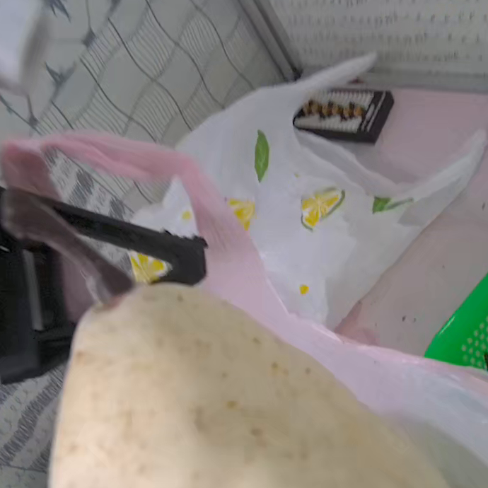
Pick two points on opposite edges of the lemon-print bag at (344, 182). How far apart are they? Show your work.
Physical size ≈ 26.5 cm
Edges: (249, 93), (410, 243)
Size in the image = √((410 - 249)² + (243 - 93)²) = 220 px
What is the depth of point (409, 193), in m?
0.522
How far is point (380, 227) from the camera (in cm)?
51.6
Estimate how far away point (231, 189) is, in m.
0.596
